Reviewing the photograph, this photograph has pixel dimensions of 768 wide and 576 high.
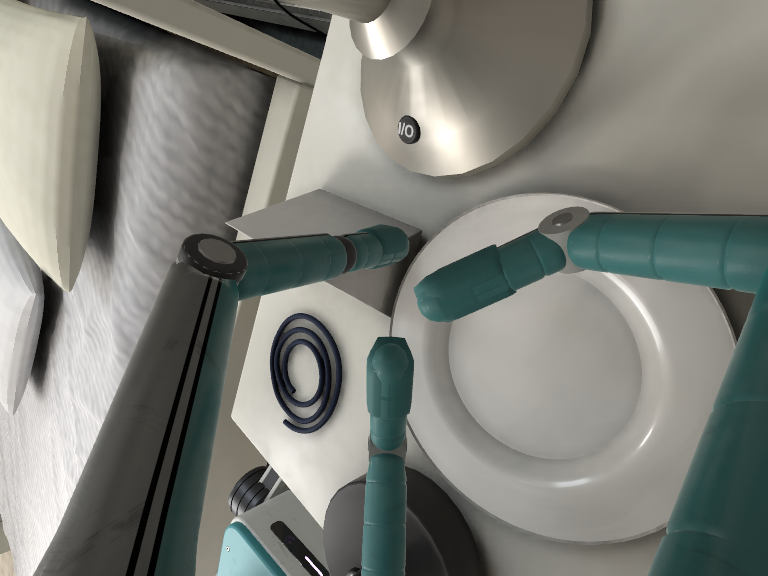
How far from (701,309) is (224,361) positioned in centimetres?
15.5

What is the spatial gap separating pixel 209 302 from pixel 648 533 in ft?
0.582

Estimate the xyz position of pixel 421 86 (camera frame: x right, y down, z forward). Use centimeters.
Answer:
(1.7, -9.2, 19.9)

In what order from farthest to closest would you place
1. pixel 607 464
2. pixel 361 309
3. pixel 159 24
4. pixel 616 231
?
pixel 159 24 → pixel 361 309 → pixel 607 464 → pixel 616 231

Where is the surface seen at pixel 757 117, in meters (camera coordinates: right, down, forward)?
(0.128, -0.058, 0.149)

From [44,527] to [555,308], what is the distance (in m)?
1.649

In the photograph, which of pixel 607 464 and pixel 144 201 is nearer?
pixel 607 464

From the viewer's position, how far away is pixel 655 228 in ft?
0.298

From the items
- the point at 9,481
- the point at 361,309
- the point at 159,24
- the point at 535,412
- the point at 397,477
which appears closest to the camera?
the point at 397,477

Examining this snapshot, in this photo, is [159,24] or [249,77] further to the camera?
[249,77]

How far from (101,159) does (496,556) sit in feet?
3.003

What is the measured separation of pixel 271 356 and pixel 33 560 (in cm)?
167.0

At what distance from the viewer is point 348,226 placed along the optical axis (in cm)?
24.3

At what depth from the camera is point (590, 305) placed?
18.1 centimetres

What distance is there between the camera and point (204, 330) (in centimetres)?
7.6

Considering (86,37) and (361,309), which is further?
(86,37)

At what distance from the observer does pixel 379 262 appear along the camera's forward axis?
158mm

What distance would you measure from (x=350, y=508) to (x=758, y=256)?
233 mm

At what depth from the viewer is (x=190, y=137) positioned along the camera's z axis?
66.1 cm

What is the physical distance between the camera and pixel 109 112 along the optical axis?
2.517 feet

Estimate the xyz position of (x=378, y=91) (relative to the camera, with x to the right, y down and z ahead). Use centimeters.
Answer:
(-0.3, -10.3, 22.7)

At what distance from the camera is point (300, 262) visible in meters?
0.116

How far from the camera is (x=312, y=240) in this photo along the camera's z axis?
0.125m
